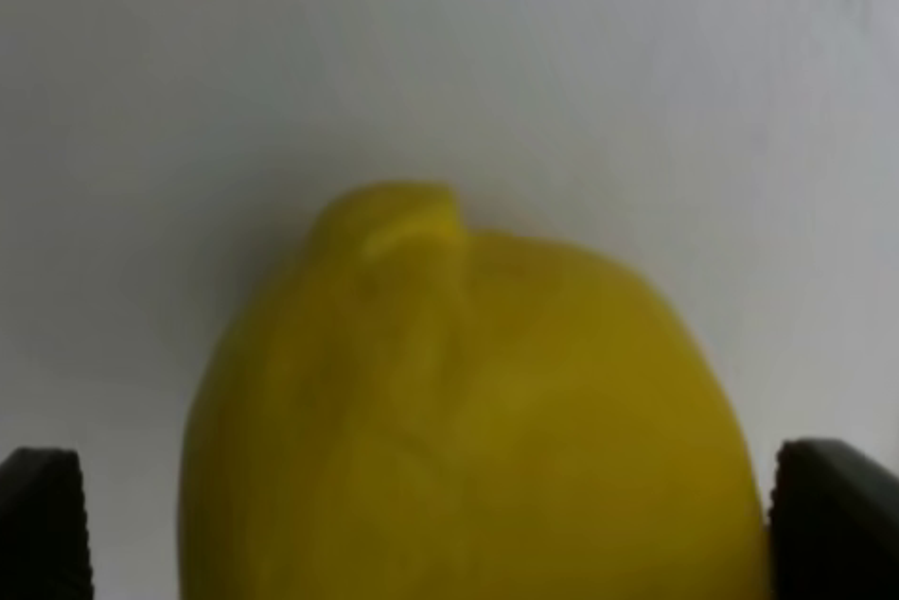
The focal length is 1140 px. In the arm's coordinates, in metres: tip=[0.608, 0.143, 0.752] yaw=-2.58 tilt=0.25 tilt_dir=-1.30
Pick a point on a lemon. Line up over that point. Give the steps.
Lemon: pixel (475, 447)
Spot straight below the gripper: (422, 485)
Offset right in the image ~ 0.002 m
Offset up in the image ~ 0.016 m
Image right, in the arm's axes = (cos(yaw), sin(yaw)) = (cos(-2.58), sin(-2.58)) = (-0.846, -0.533)
Image up, in the arm's axes = (-sin(yaw), cos(yaw)) = (0.533, -0.846)
Move = offset right * image right + offset up * image up = 0.002 * (-0.846, -0.533) + 0.016 * (0.533, -0.846) = (0.007, -0.015) m
Target = tip + move = (0.608, 0.143) + (0.007, -0.015) = (0.615, 0.128) m
Length of the move = sqrt(0.007**2 + (-0.015)**2) = 0.017 m
Lined up before moving (within 0.02 m)? 0.017 < 0.02, so yes
